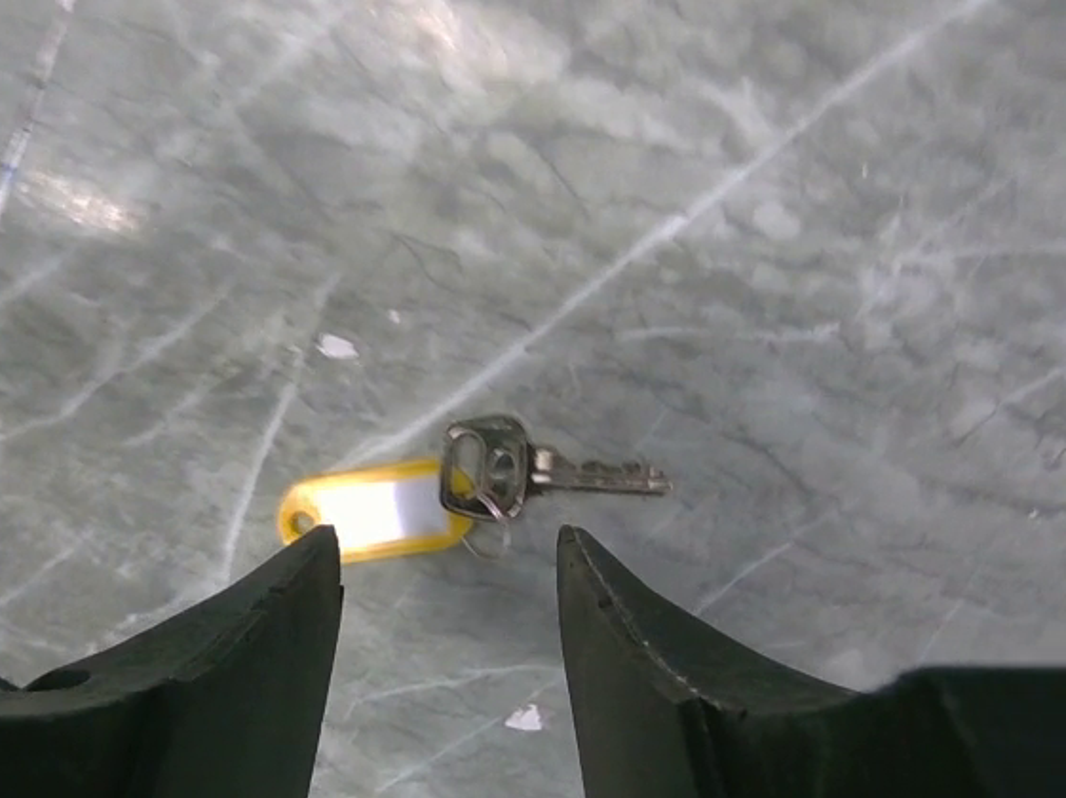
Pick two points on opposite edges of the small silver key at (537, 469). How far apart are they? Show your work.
Real span ≈ 5.0 cm
Edges: (441, 469), (658, 469)
Span in pixels = 658 − 441 = 217 px
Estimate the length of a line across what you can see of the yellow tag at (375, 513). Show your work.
Real span ≈ 4.1 cm
Edges: (280, 528), (440, 503)
Span in pixels = √((440 − 280)² + (528 − 503)²) = 162 px
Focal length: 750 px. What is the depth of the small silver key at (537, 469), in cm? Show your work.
Depth = focal length × real span / span in pixels = 750 × 5.0 / 217 = 17.3 cm
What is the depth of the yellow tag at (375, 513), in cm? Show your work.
Depth = focal length × real span / span in pixels = 750 × 4.1 / 162 = 19.0 cm
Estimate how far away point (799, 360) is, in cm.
16.2
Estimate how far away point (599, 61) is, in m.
0.150
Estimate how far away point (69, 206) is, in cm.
16.9
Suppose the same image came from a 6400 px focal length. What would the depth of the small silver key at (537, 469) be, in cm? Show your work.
Depth = focal length × real span / span in pixels = 6400 × 5.0 / 217 = 147.5 cm
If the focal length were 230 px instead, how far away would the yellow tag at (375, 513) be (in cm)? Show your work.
Depth = focal length × real span / span in pixels = 230 × 4.1 / 162 = 5.8 cm
